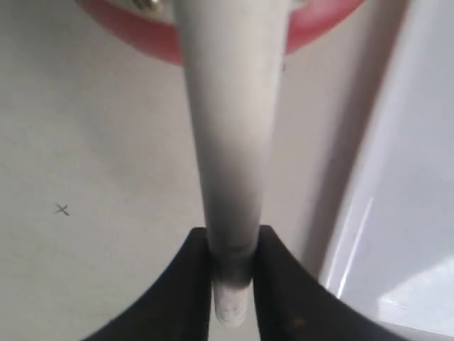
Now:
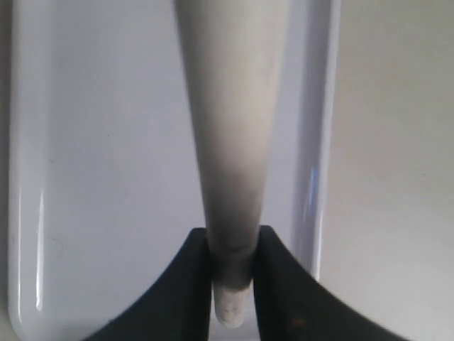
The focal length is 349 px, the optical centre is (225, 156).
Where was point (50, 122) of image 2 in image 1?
[401, 112]
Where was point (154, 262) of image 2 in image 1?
out of view
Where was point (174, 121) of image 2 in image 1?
out of view
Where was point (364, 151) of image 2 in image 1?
out of view
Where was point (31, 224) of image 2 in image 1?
[355, 216]
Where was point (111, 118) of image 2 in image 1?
out of view
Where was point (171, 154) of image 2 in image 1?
out of view
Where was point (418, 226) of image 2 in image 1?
out of view
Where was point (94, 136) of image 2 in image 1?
[442, 134]
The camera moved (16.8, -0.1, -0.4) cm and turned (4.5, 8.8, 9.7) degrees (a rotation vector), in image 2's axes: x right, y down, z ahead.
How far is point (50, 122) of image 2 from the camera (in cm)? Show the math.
In image 1: (401, 112)
Lens distortion: small
Corrected for the turn = (401, 112) rotated by (-4.5, -8.8, -9.7) degrees = (330, 119)
Disparity in x = 330 - 50 = 280 px
Pixels from centre = 330 - 225 = 105 px
Depth = (focal length × move right - pixels from centre × move ahead) / disparity = (349 × 16.8 - 105 × (-0.4)) / 280 = (5863.2 - (-42)) / 280 = 5905.2 / 280 = 21.1 cm
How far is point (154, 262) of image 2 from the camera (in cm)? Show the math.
In image 1: out of view, so can't triangulate
Depth ≈ 23.0 cm
